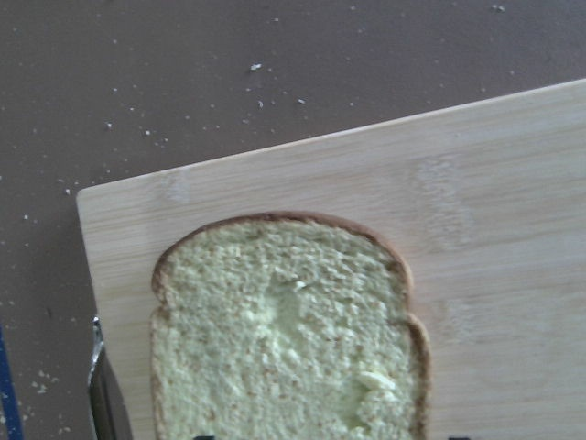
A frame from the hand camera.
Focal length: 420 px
**From this vantage point, how far off is the point at (x=174, y=137), in centimetres? Round it.**
~21 cm

**If I'm looking through this camera, how far away is the point at (x=210, y=65), in centimetres? Round it.**
~20 cm

**The point at (x=120, y=348) or the point at (x=380, y=305), farther from camera?**
The point at (x=120, y=348)

**how far the point at (x=319, y=380) from the point at (x=174, y=137)
In centimetres, please. Round it.**
~13 cm

**closest to cam between the point at (x=62, y=221) and the point at (x=319, y=380)?**
The point at (x=319, y=380)

**The point at (x=354, y=97) is how far from the camera, in centimetres? Round it.**
~19 cm

**How far is the point at (x=354, y=97) to the point at (x=210, y=65), in centimetres? Round it.**
~7 cm

